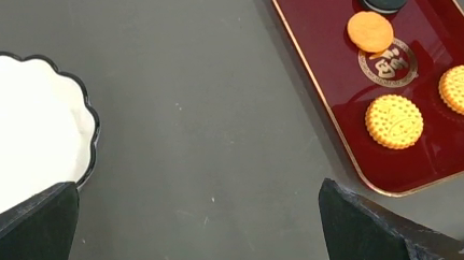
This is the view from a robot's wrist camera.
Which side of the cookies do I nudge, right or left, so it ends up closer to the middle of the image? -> right
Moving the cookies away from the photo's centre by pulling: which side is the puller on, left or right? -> right
